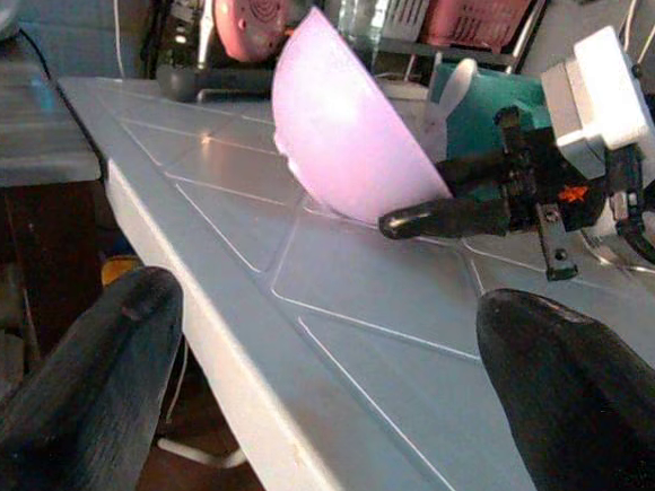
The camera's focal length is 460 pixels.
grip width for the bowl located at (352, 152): 11 centimetres.
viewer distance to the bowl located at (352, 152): 23 centimetres.
